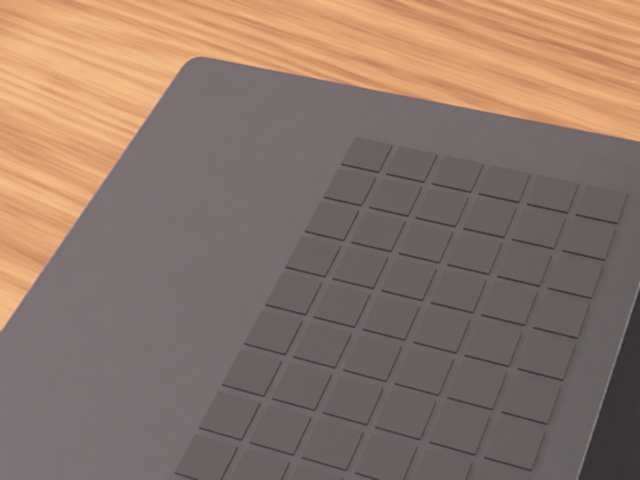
(1) Could you tell me how far apart the spot at pixel (x=325, y=456) and the spot at pixel (x=10, y=338) really are in mm?
Solution: 130
(2) depth from camera for the spot at pixel (x=10, y=338)
Use mm.
Solution: 508
(3) how far away is the spot at pixel (x=372, y=333) from the spot at pixel (x=212, y=45)
Use mm.
Solution: 197
(4) How far does the camera sit from the spot at pixel (x=212, y=45) in mm?
Solution: 633
(5) Work out how far the spot at pixel (x=490, y=334) is from the camera's viewpoint. Use mm.
Solution: 487
(6) What distance separates the spot at pixel (x=227, y=288) from the spot at pixel (x=490, y=334) in mm?
Solution: 99
(7) How far is the spot at pixel (x=99, y=210) from where the picture was taken in mm?
Solution: 548
